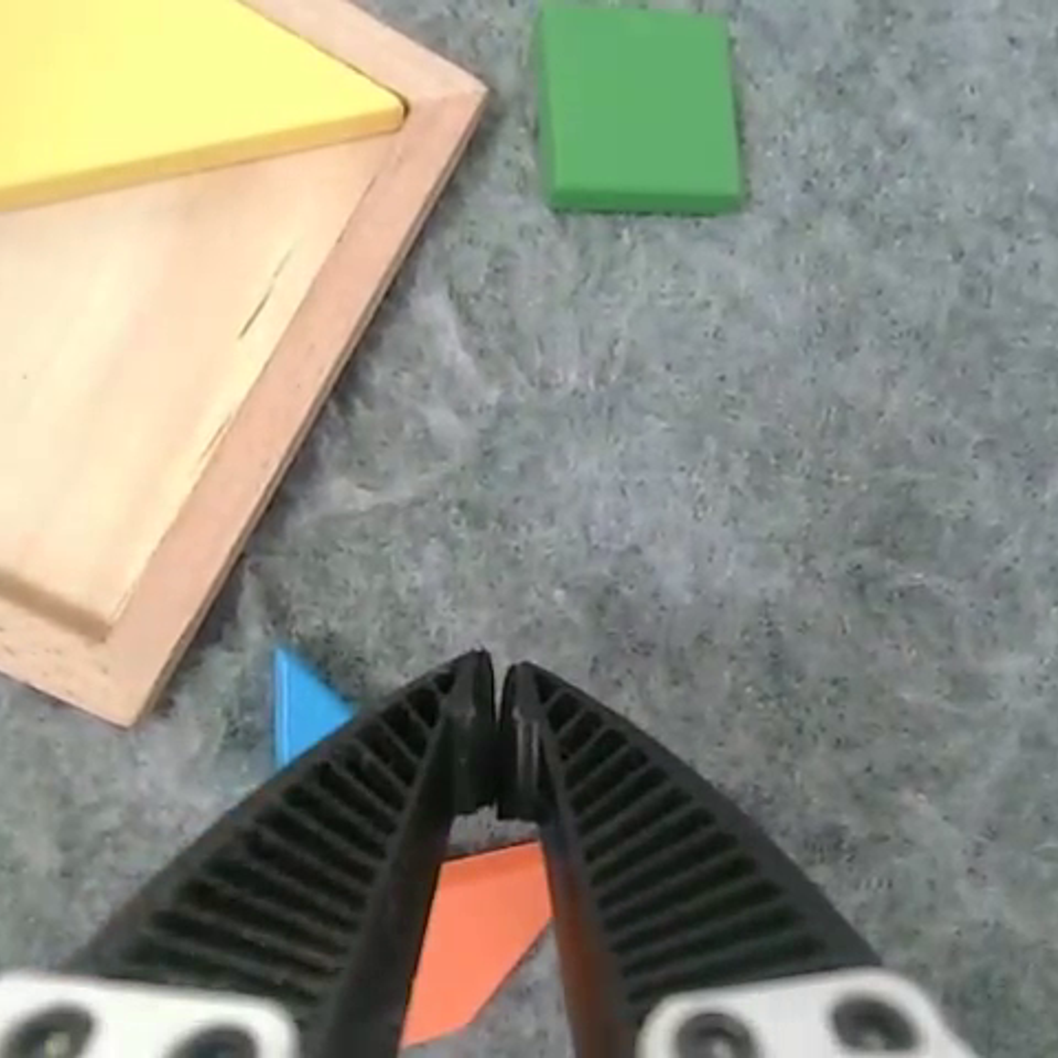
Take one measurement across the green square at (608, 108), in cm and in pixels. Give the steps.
Real size ≈ 3.7 cm
Opposite edges: (536, 108), (735, 108)
Apparent size = 735 − 536 = 199 px
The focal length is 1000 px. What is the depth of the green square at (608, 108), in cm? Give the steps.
Distance = focal length × real size ÷ apparent size = 1000 × 3.7 ÷ 199 = 18.6 cm
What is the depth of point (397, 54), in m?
0.173
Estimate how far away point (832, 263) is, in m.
0.194
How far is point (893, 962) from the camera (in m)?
0.179
